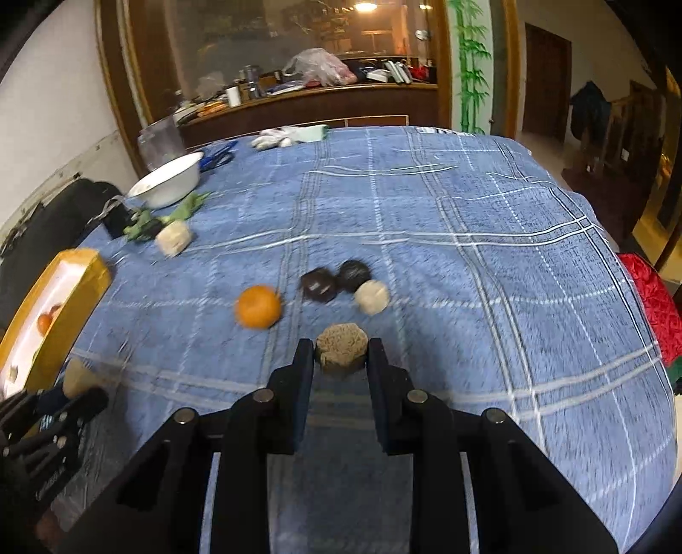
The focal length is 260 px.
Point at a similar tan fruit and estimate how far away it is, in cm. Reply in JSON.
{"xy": [341, 343], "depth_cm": 11.6}
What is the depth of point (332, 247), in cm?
23.0
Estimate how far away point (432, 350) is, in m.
0.152
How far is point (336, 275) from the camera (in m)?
0.188
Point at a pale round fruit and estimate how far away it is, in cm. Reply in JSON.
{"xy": [372, 295], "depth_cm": 17.1}
